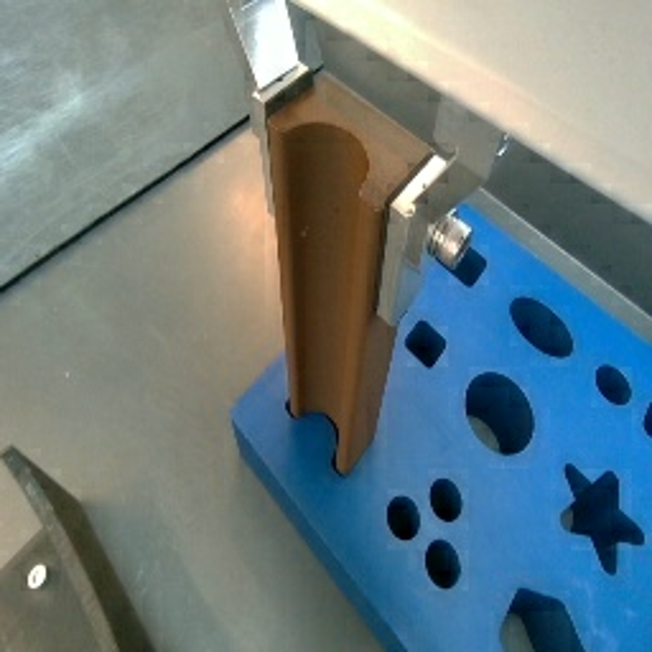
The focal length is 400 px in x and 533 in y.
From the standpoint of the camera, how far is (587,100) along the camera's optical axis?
0.06 metres

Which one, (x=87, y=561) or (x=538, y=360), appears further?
(x=538, y=360)

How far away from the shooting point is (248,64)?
0.12m

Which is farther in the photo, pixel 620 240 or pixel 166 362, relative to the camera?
pixel 620 240

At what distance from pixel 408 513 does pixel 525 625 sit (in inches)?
3.65

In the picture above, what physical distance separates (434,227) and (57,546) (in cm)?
21.7

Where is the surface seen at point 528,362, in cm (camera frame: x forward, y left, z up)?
(26.5, -14.1, -1.9)

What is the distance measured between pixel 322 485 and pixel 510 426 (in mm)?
139

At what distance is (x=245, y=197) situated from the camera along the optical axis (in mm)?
398

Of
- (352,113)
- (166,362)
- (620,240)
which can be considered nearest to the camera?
(352,113)

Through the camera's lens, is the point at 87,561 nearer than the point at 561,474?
Yes

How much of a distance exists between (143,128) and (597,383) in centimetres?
42.7

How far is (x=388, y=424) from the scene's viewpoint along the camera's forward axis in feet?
0.80

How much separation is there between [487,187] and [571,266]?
101 millimetres

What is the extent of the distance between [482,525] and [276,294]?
0.21 metres

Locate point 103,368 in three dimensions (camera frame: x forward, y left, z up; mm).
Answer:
(311, 170, -25)

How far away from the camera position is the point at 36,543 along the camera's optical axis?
0.834 ft

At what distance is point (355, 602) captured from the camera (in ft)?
0.76

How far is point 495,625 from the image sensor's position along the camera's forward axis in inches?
7.83

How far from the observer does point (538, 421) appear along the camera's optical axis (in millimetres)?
247

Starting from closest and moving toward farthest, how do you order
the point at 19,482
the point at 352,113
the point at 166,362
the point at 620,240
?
1. the point at 352,113
2. the point at 19,482
3. the point at 166,362
4. the point at 620,240

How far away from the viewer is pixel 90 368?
311 mm

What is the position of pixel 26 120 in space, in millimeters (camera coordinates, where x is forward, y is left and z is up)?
(351, 260, 137)
